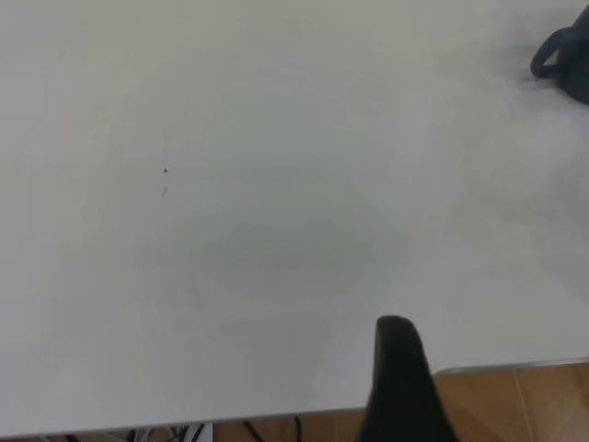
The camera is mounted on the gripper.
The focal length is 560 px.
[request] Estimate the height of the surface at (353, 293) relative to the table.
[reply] 0 mm.
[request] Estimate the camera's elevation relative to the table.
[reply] 471 mm.
